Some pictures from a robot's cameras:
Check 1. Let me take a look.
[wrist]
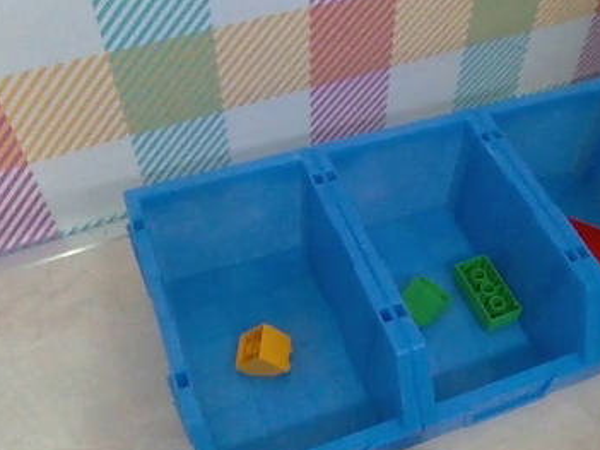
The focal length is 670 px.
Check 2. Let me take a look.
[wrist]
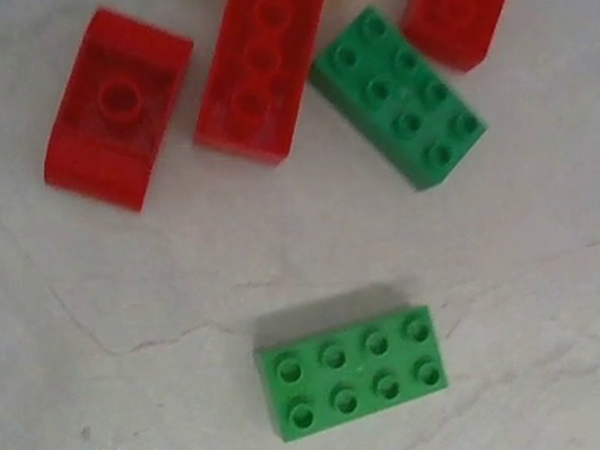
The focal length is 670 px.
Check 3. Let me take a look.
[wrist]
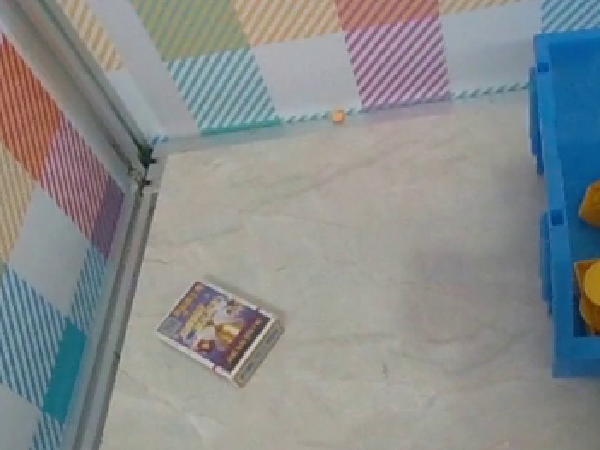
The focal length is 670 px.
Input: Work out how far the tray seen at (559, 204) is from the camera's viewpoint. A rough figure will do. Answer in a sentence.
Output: The camera is 0.40 metres from the tray seen at (559, 204).
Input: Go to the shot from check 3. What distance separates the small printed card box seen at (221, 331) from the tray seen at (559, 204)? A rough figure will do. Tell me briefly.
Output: roughly 0.27 metres
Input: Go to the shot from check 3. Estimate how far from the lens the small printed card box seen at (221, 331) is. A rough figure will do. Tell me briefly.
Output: About 0.53 metres.
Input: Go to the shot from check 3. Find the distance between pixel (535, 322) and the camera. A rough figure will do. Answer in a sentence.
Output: Pixel (535, 322) sits about 0.48 metres away.
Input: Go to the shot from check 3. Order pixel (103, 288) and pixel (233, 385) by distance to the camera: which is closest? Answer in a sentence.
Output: Pixel (233, 385) sits closer.
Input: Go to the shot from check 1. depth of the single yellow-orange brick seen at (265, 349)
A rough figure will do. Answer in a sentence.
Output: The depth is 0.53 metres.
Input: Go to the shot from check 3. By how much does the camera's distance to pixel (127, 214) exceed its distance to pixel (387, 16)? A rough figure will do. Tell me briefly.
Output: 0.12 metres more distance.
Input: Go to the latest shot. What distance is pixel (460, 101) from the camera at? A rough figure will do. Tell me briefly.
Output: Somewhere near 0.65 metres.
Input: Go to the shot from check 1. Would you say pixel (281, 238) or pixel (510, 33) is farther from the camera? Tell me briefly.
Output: Farther: pixel (510, 33)
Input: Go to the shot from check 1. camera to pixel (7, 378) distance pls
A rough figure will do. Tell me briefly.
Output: About 0.56 metres from the camera.
